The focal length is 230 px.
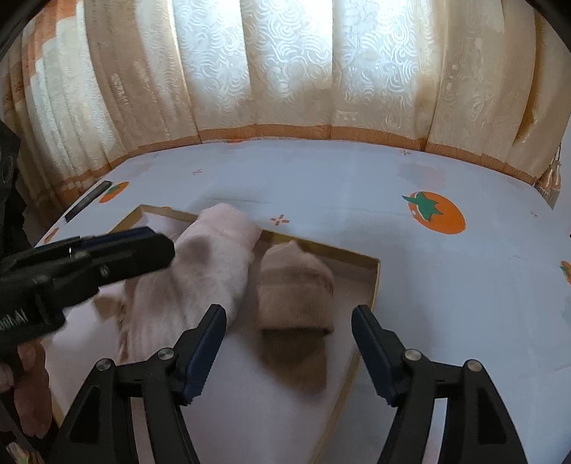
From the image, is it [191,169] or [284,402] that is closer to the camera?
[284,402]

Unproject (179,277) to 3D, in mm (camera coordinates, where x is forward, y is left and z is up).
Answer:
(117, 60, -25)

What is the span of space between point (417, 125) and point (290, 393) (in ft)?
1.311

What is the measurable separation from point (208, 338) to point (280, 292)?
50mm

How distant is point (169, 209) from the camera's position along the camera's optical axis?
226 mm

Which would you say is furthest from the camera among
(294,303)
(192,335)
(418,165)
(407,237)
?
(418,165)

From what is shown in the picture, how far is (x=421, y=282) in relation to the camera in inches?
5.89

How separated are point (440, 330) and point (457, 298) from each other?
1.34 inches

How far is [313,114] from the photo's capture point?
356 mm

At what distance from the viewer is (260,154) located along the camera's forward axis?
363mm

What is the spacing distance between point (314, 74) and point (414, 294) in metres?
0.340

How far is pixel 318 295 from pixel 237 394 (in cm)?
7.6

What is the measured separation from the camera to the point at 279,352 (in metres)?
0.114

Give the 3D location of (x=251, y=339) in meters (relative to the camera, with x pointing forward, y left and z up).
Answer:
(0.131, 0.022, -0.067)

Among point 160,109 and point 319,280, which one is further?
point 160,109

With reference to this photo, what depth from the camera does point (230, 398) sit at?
104mm

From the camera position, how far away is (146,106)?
0.405 metres

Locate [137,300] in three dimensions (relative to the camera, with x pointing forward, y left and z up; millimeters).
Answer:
(105, 84, -37)

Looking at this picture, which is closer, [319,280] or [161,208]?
[319,280]

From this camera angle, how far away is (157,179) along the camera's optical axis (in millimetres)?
358

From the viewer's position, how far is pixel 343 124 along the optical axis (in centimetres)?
34.8

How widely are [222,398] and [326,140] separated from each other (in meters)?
0.396

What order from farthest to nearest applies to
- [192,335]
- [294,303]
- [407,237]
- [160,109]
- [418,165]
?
[160,109] > [418,165] > [407,237] > [294,303] > [192,335]
